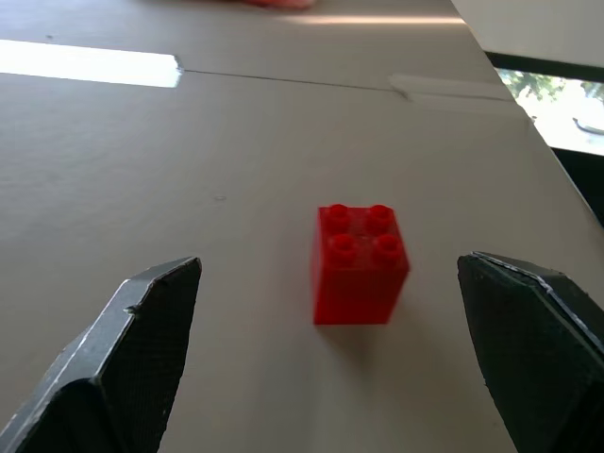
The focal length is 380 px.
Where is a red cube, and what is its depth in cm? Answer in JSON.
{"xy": [359, 263], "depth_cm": 12.9}
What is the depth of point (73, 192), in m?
0.199
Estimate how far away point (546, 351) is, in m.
0.066
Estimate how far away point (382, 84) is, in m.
0.320
